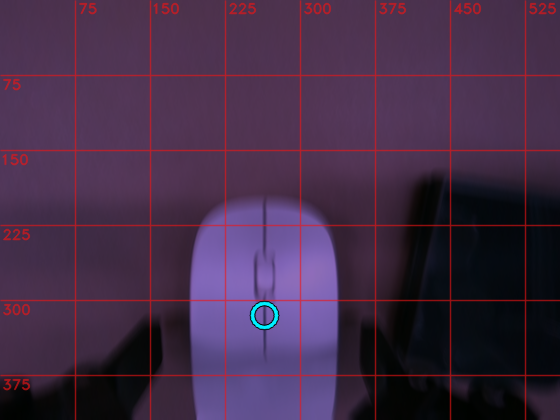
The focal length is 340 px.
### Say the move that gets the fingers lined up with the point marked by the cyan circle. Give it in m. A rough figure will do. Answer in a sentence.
Jog 0.00m right and 0.03m up.

